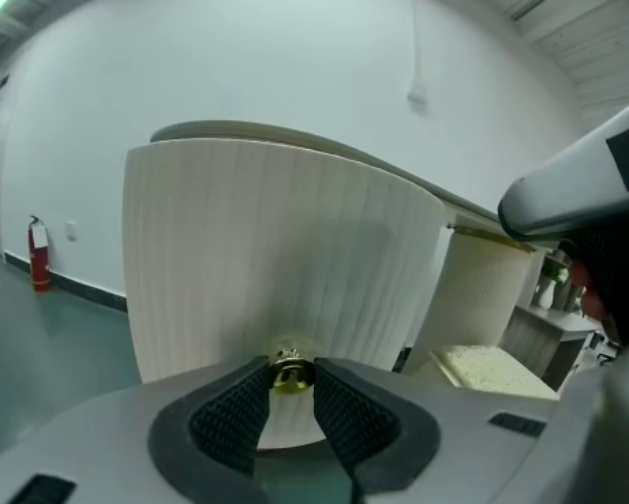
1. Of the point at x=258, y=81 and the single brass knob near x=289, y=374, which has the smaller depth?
The single brass knob near x=289, y=374
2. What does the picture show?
A gripper's dark jaws are closed around a shiny gold-coloured knob on a pale ribbed panel, in a white-walled room with a green floor.
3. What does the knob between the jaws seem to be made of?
It seems to be made of shiny, brass-coloured metal.
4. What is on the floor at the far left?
A red fire extinguisher
